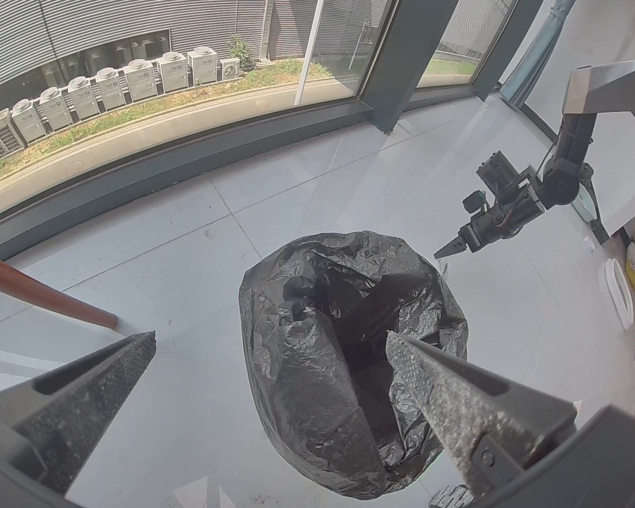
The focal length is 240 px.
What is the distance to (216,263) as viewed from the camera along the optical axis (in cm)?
45.7

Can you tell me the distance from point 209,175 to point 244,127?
163mm

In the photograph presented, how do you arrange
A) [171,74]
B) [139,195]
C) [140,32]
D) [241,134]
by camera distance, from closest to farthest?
[140,32], [171,74], [139,195], [241,134]

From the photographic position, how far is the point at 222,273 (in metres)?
0.45

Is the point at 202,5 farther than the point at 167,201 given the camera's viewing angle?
No

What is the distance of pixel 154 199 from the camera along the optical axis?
0.46 metres

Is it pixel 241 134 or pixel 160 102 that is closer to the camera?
pixel 160 102

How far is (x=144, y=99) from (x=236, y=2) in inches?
10.80

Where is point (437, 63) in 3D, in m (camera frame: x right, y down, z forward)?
(0.680, -0.940, 1.016)

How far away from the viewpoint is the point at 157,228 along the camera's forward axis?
0.44m

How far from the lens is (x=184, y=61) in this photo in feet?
1.12

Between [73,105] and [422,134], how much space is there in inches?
45.14

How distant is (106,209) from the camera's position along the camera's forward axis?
15.60 inches

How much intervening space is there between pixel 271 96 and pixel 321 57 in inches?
7.55

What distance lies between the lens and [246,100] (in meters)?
0.53

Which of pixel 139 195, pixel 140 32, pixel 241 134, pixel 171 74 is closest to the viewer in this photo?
pixel 140 32

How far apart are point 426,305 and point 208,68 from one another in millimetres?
574

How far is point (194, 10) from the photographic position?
27.0 centimetres

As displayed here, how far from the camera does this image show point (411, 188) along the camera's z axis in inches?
29.16

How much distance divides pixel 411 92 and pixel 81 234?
41.18 inches

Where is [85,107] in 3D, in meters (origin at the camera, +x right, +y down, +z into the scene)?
(-0.420, -0.264, 0.271)

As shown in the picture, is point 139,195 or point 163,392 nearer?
point 163,392

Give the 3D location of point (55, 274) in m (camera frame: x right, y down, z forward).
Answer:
(-0.514, 0.065, 0.318)
